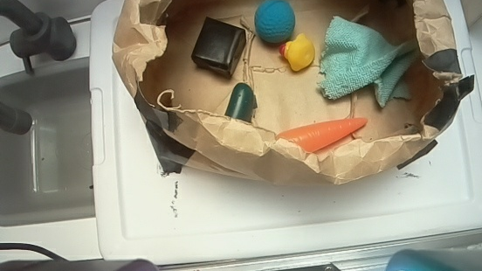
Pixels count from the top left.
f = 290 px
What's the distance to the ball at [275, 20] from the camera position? 0.272 metres
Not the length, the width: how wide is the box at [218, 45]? 0.046 metres
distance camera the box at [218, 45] 0.281 metres
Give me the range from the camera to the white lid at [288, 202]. 0.295 metres
